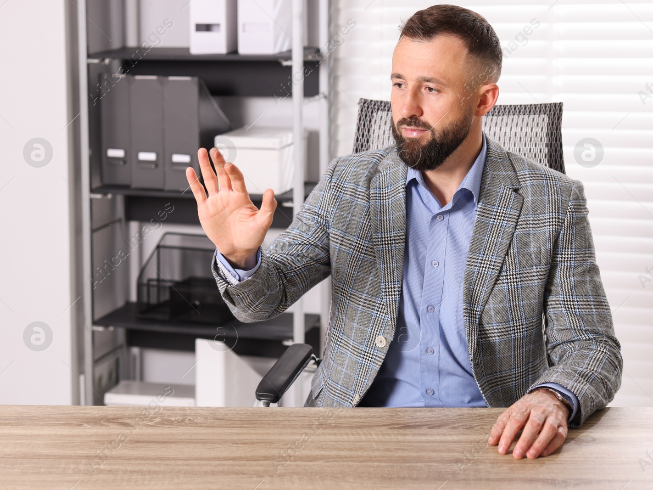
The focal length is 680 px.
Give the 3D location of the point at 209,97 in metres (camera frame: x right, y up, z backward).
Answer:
(-0.41, 0.52, -2.40)

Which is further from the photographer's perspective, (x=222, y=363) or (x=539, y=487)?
(x=222, y=363)

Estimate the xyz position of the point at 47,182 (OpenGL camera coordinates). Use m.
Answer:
(-0.99, 0.22, -2.42)

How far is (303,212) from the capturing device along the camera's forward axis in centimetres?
152

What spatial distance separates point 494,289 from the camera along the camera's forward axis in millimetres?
1372

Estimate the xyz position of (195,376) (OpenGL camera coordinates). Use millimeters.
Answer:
(-549, -551, -2854)

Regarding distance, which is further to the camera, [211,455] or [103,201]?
[103,201]

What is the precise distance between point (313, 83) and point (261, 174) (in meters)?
0.44

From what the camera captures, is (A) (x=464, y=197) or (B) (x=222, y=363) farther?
(B) (x=222, y=363)

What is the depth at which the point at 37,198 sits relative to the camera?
7.99 feet

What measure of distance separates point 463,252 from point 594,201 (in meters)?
1.25

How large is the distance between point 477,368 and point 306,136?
1.42 m

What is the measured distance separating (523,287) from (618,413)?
12.5 inches

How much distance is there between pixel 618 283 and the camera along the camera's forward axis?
2467 mm

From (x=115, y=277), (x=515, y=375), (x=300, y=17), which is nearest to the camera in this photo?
(x=515, y=375)

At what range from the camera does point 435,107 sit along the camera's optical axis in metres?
1.41

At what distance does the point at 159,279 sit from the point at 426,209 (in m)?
1.42

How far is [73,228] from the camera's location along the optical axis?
2.47 meters

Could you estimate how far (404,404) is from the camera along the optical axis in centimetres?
141

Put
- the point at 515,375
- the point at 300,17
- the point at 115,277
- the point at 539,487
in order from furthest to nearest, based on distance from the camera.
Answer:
the point at 115,277
the point at 300,17
the point at 515,375
the point at 539,487

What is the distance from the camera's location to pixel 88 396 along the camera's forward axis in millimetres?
2589

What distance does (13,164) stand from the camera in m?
2.42

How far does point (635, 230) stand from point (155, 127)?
5.66 ft
